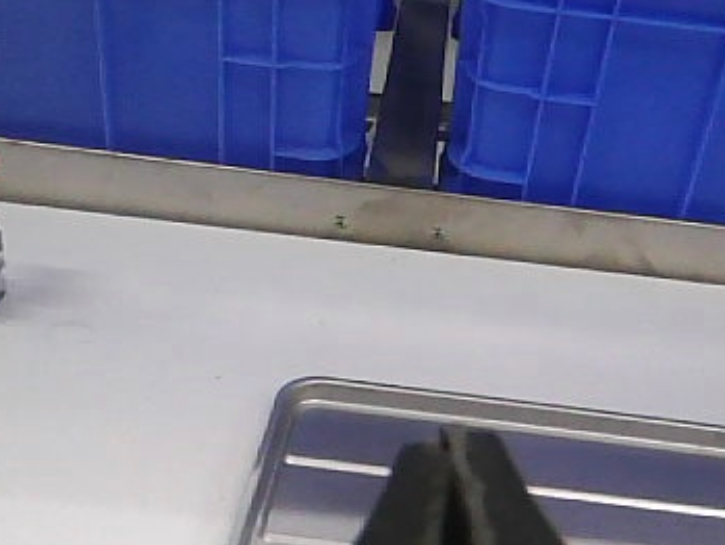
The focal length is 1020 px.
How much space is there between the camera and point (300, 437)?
0.427 m

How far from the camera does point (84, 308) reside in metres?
0.506

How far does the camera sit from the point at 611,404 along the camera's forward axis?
0.468 metres

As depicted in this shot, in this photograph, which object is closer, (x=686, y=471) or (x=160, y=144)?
(x=686, y=471)

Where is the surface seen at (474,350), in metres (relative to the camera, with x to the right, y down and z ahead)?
(0.055, 0.038, 0.499)

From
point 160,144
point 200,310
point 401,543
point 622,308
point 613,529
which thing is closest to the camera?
point 401,543

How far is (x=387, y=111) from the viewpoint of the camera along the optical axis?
654mm

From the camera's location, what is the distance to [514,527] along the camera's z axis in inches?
3.58

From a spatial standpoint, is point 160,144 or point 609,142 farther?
point 160,144

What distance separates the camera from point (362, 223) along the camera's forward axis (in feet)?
1.937

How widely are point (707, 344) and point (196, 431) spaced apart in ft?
0.865

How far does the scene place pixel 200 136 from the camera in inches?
23.10

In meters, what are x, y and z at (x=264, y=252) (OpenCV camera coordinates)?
(-0.054, -0.011, 0.572)

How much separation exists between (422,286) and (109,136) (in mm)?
199

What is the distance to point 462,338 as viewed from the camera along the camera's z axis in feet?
1.671

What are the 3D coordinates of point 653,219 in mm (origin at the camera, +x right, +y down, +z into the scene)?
(165, -30, 571)

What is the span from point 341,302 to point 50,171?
193mm

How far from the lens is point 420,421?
1.453 feet

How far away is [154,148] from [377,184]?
12.9cm

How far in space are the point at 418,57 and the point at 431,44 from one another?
0.087 ft

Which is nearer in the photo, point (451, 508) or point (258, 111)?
point (451, 508)

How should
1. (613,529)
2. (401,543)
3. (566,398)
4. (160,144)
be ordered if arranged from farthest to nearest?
(160,144) > (566,398) > (613,529) > (401,543)

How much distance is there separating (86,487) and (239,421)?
6.9 cm
